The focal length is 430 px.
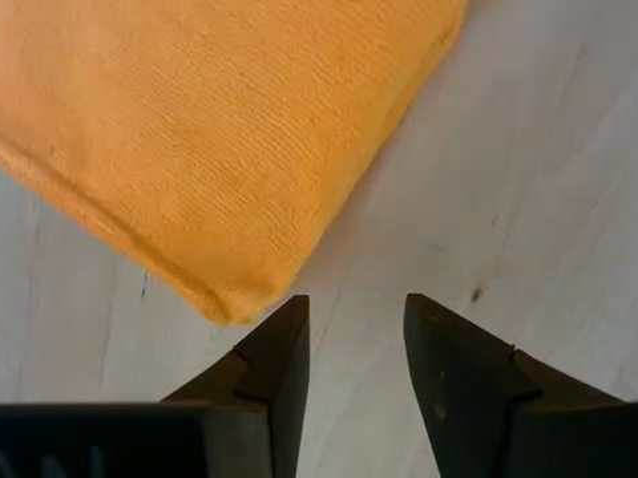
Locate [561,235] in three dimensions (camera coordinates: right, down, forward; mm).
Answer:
(76, -1, 135)

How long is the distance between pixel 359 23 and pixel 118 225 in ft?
0.377

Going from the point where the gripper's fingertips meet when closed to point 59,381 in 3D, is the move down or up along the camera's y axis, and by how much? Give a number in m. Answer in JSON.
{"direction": "down", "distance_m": 0.048}

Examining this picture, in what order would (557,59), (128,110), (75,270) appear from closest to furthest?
(557,59)
(128,110)
(75,270)

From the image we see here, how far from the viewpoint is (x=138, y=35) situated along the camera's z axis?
0.510ft

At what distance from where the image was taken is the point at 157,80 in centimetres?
15.6

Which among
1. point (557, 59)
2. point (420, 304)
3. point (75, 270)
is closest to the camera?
point (420, 304)

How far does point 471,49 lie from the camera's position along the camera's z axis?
13.4cm

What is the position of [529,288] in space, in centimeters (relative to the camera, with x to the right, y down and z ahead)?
(6.9, 1.6, 14.0)

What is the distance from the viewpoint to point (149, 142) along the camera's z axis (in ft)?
0.523

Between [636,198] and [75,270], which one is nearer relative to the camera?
[636,198]

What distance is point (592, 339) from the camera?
0.137 meters

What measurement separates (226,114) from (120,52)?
1.97 inches

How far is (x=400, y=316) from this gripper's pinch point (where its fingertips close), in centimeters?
4.8

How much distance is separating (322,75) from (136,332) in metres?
0.132

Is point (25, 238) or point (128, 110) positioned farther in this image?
point (25, 238)

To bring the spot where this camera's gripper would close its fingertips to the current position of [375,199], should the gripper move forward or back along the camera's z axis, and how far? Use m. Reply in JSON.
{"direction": "forward", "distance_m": 0.039}

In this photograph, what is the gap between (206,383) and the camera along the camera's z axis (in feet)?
0.205

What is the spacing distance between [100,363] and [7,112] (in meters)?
0.115

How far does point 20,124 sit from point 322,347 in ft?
0.501

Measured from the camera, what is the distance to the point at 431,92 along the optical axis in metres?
0.139

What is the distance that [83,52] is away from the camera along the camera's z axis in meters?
0.163

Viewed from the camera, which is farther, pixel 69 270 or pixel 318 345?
pixel 69 270

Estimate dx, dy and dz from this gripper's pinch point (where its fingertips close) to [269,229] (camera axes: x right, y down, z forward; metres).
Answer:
(-0.026, -0.024, 0.040)

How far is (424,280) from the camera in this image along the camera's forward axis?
0.148m

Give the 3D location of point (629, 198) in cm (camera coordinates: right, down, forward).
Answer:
(9.3, -1.2, 12.9)

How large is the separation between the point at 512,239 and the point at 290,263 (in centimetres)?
7.4
